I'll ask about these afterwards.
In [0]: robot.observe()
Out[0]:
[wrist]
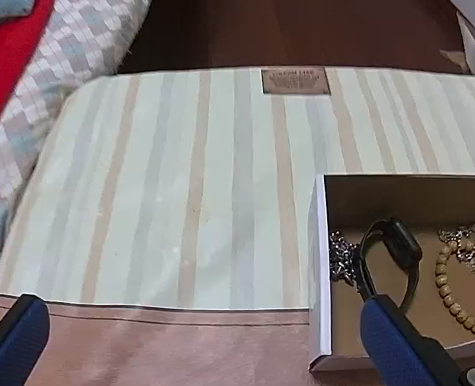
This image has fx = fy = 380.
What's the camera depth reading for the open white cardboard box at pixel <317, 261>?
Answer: Around 229mm
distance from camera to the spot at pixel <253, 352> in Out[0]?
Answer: Around 255mm
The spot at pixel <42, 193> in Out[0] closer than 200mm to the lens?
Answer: No
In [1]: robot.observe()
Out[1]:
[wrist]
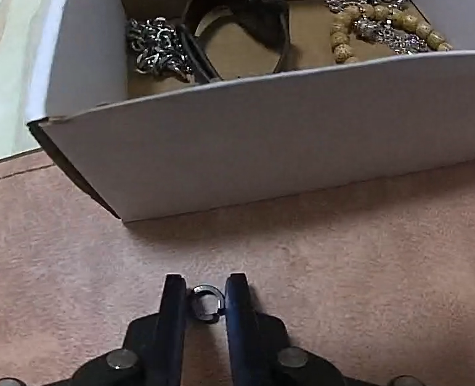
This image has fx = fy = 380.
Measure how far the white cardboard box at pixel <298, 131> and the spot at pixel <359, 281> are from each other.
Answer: Around 62mm
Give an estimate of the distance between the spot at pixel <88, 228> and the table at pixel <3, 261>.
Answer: Around 44mm
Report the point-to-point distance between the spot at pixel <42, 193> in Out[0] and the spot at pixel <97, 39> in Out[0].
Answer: Around 278mm
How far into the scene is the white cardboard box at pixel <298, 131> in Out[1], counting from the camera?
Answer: Around 105mm
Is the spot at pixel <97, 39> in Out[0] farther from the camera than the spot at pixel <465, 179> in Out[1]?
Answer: Yes
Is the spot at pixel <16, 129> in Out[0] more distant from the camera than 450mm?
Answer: No
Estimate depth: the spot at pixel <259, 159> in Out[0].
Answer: Around 352mm
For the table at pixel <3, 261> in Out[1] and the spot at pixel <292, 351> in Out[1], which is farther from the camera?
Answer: The table at pixel <3, 261> in Out[1]
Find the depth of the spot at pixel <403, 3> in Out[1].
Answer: Around 190mm
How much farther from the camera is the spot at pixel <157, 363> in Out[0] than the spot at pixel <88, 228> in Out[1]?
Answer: 107mm
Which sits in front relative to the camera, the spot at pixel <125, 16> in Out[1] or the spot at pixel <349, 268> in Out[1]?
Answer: The spot at pixel <349, 268> in Out[1]
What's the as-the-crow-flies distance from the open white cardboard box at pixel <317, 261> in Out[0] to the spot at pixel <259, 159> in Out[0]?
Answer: Around 146mm
